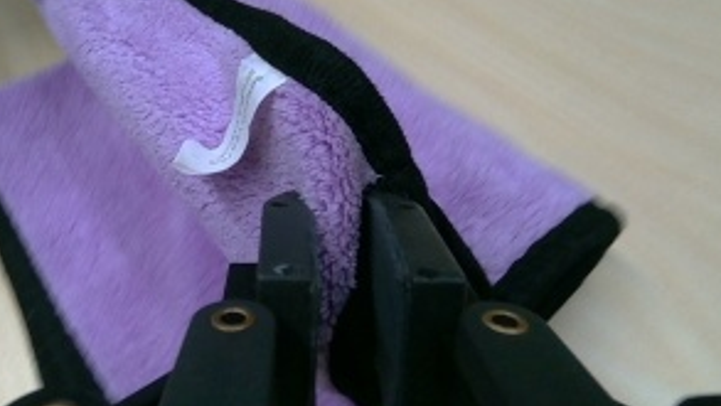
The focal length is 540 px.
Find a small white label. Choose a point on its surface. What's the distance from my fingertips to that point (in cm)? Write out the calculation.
Where the fingertips would meet: at (326, 225), depth ≈ 11.2 cm
Small white label: at (239, 121), depth ≈ 10.6 cm
Ahead = object depth - fingertip depth = 10.6 - 11.2 = -0.6 cm
Right of the fingertips ≈ -1.8 cm
Down from the fingertips ≈ -2.1 cm
Total distance = sqrt(ahead^2 + right^2 + down^2) = sqrt((-0.6)^2 + (-1.8)^2 + (-2.1)^2) = 2.8 cm
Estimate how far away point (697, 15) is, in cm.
21.6
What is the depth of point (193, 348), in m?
0.063
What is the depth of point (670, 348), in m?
0.143
